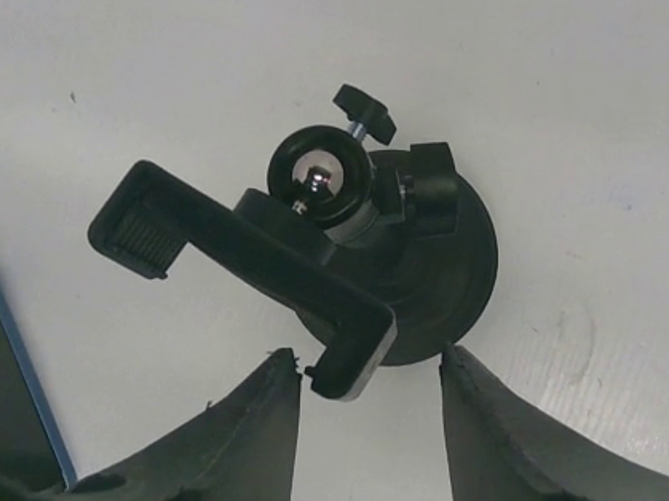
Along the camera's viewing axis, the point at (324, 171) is 160 millimeters out.
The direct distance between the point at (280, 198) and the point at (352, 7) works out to 230 millimeters.
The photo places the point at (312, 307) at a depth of 141 millimeters.
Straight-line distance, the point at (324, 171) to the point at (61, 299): 254 millimeters.
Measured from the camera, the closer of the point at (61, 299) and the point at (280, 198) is the point at (280, 198).
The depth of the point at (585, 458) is 78 millimeters.
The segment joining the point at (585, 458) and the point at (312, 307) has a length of 75 millimeters.
